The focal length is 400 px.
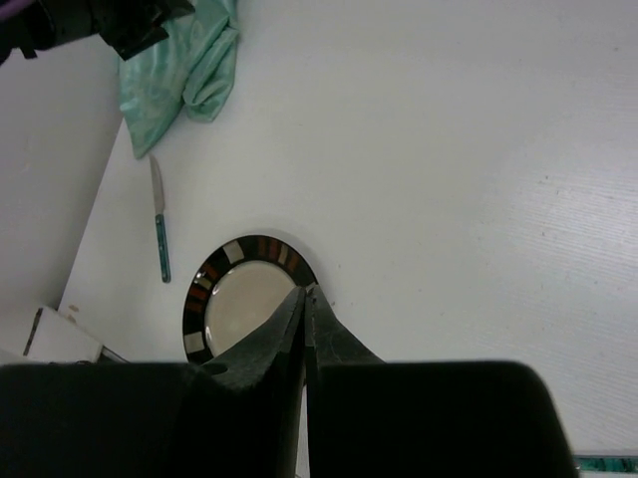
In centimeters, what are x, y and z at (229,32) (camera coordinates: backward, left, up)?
(-59.6, 13.9, 32.0)

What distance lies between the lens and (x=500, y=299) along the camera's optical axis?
15.41 inches

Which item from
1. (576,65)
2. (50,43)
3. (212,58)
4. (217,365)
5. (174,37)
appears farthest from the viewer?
(174,37)

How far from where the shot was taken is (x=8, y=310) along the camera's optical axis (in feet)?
2.26

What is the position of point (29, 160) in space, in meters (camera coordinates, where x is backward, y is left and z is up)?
(-0.649, 0.486, 0.135)

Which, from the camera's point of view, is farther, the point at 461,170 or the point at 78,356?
the point at 78,356

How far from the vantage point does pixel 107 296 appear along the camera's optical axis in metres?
0.67

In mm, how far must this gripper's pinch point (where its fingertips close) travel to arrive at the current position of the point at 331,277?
333

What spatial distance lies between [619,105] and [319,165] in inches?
12.69

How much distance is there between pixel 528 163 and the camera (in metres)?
0.40

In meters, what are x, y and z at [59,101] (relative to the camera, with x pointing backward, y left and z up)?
(-0.660, 0.443, 0.239)

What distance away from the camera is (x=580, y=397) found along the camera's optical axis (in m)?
0.35

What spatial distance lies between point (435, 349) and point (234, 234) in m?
0.31

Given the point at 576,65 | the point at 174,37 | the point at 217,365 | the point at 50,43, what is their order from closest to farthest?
the point at 217,365 < the point at 50,43 < the point at 576,65 < the point at 174,37

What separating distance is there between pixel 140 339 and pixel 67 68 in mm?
470

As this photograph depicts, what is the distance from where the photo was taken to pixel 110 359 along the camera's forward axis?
642mm

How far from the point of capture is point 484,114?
0.42 m

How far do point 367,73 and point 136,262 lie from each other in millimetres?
468

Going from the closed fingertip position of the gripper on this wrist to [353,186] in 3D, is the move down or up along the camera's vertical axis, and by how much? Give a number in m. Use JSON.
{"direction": "up", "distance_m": 0.087}

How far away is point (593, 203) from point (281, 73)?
16.87 inches

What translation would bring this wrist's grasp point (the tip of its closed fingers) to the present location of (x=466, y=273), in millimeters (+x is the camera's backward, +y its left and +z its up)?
(-262, -157, -14)

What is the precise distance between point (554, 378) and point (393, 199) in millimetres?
242

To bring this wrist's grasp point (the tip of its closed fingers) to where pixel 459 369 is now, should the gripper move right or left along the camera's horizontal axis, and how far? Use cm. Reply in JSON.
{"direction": "right", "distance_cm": 1.7}

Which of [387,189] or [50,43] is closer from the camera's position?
[50,43]

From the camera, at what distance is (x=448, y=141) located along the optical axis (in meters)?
0.44

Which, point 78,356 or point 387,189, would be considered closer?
point 387,189

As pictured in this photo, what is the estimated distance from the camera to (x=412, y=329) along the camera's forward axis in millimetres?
429
